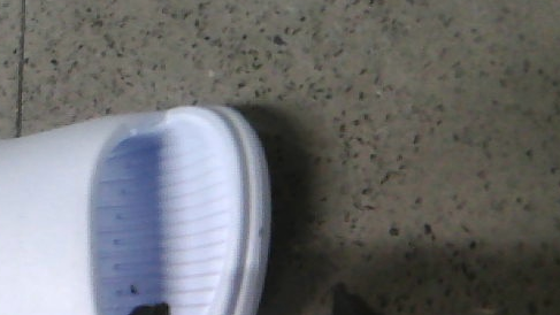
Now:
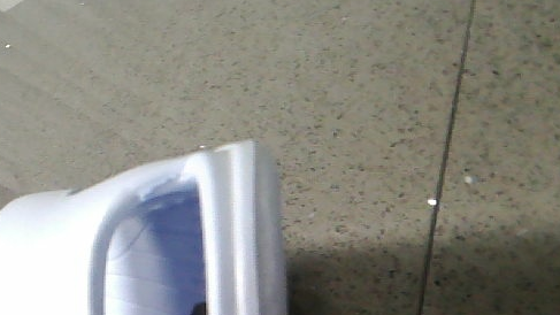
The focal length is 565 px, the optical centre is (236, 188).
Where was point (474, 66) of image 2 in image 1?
[33, 52]
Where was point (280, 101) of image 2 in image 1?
out of view
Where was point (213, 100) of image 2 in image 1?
out of view
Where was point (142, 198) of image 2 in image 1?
moved
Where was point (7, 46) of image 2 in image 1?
out of view
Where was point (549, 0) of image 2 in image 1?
out of view
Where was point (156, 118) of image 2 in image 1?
out of view
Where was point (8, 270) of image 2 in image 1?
out of view
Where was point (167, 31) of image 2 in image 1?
out of view
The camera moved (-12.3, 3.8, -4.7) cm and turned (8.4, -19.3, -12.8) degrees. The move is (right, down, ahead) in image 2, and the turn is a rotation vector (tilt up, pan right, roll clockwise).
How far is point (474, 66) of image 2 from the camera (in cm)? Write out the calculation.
In image 1: (33, 52)
Lens distortion: small
Corrected for the turn = (33, 52) rotated by (-8.4, 19.3, 12.8) degrees = (256, 124)
Parallax in x = 256 - 474 = -218 px
Pixels from centre = 256 - 236 = 20 px
Depth = (focal length * move right - pixels from centre * move ahead) / parallax = (565 * (-12.3) - 20 * (-4.7)) / (-218) = (-6949.5 - (-94)) / (-218) = -6855.5 / (-218) = 31.4 cm
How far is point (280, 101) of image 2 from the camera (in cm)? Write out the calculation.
In image 1: out of view, so can't triangulate
Depth by eye ≈ 41.8 cm
